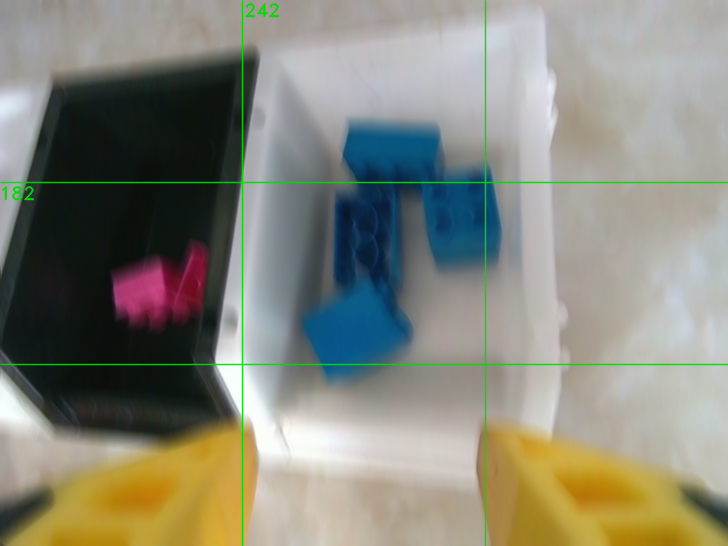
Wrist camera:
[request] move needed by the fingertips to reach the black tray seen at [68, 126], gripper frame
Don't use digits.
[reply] fifteen centimetres to the left, four centimetres up and eighteen centimetres forward
